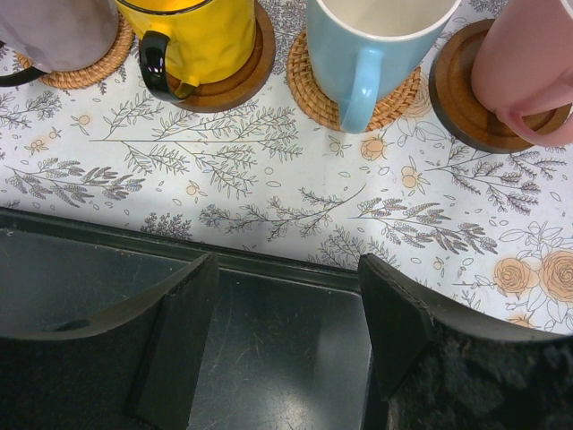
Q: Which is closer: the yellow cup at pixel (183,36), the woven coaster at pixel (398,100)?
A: the yellow cup
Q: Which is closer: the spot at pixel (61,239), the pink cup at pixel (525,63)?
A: the pink cup at pixel (525,63)
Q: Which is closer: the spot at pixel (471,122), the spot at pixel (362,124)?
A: the spot at pixel (362,124)
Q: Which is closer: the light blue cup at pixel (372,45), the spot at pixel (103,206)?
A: the light blue cup at pixel (372,45)
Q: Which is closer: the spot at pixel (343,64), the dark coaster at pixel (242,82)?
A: the spot at pixel (343,64)
